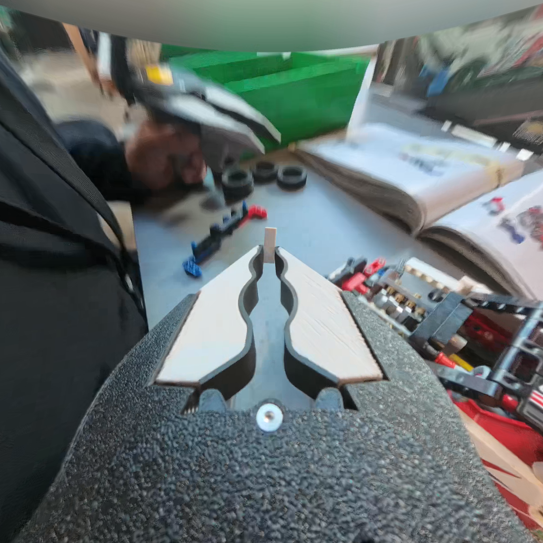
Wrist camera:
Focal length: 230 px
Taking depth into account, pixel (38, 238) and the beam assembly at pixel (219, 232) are 5.1 inches apart.
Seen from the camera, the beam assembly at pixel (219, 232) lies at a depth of 9.1 inches.
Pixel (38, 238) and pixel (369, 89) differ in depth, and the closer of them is pixel (38, 238).
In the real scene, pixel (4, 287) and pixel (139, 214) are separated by 7.6 inches, point to point.
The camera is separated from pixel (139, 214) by 11.6 inches.
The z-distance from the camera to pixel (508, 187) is 10.2 inches.
